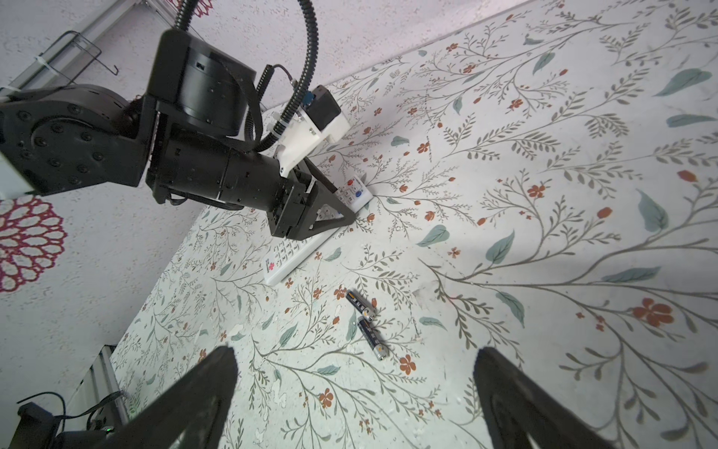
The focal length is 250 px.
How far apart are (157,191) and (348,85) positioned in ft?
1.434

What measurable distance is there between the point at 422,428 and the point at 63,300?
0.786 m

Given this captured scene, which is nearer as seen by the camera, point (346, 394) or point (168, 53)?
point (168, 53)

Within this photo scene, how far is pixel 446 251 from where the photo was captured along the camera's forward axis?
0.799 ft

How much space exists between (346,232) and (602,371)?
25.3cm

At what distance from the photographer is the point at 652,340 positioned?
14.7 cm

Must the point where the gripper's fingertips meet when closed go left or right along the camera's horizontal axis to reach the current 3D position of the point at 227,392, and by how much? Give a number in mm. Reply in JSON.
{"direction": "left", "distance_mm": 45}

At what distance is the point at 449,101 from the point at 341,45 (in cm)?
34.9

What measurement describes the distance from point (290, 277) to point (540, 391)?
317mm

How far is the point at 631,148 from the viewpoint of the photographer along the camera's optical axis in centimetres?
20.0

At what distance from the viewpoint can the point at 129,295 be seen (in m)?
0.635

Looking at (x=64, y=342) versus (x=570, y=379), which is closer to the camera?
(x=570, y=379)

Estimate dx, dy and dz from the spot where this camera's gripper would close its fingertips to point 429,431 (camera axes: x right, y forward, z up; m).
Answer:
(0.055, 0.090, -0.096)

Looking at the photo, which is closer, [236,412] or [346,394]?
[346,394]

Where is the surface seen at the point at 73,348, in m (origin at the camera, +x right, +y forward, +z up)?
(-0.643, 0.569, -0.276)

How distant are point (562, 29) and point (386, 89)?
0.801 feet

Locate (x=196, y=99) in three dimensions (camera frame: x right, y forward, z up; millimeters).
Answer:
(-123, 194, 86)

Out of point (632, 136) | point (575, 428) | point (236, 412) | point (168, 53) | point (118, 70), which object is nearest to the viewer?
point (575, 428)

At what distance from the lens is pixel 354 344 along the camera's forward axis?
9.85 inches

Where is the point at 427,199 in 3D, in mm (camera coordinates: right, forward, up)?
(82, 286, 20)

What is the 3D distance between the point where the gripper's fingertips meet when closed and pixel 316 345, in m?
0.201

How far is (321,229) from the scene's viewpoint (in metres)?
0.305

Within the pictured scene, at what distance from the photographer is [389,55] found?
21.21 inches

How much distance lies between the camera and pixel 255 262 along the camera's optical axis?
0.418 metres

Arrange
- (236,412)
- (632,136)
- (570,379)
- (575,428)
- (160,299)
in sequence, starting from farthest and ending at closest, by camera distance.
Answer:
(160,299) → (236,412) → (632,136) → (570,379) → (575,428)

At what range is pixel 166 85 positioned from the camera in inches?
7.34

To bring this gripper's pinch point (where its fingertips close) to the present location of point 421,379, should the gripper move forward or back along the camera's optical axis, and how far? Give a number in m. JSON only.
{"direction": "forward", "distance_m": 0.109}
